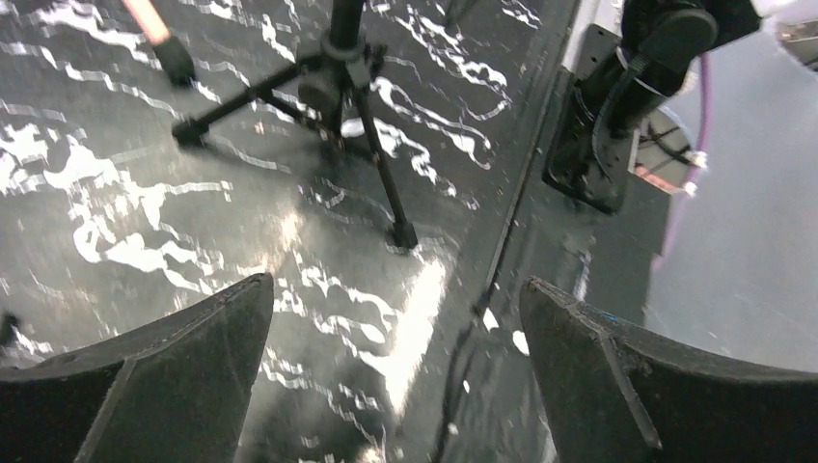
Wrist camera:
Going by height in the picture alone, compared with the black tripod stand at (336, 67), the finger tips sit lower.
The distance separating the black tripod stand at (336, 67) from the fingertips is 126 mm.
